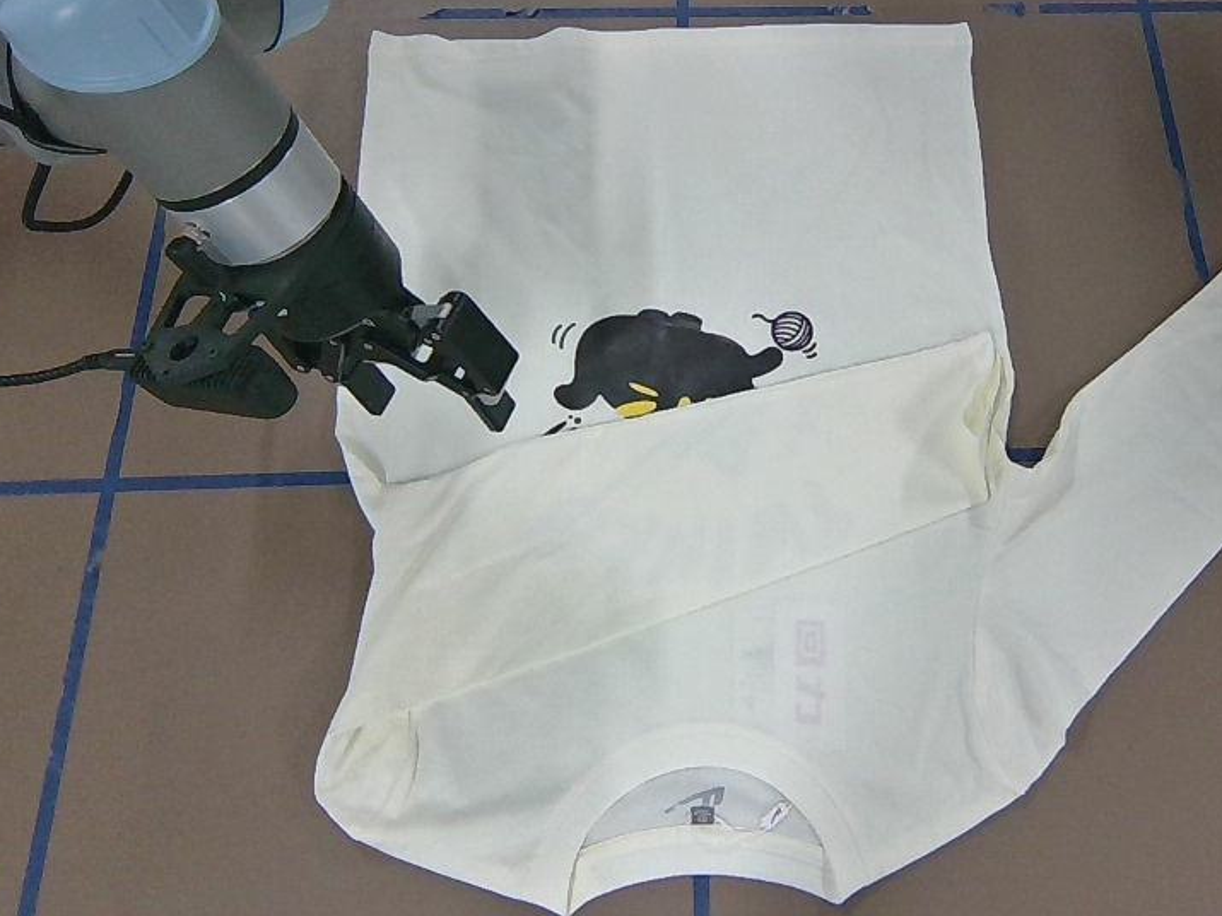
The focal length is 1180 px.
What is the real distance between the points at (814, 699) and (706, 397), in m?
0.222
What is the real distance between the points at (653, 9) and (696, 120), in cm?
12.0
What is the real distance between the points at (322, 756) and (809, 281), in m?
0.459
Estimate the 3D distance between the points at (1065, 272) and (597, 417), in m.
0.376
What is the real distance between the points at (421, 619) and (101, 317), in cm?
33.8
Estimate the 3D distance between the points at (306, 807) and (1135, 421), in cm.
61.2
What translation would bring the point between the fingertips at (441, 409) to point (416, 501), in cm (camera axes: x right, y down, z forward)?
-4.2, 7.0, 8.8
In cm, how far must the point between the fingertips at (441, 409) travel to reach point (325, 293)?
14.8
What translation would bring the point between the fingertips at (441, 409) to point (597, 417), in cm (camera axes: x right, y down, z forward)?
7.6, 1.7, 12.7
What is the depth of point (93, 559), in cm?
78.7
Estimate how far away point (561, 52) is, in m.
0.961
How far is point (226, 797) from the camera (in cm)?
73.2
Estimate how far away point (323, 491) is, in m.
0.815
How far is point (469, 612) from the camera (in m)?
0.780
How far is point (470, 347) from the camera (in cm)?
62.5
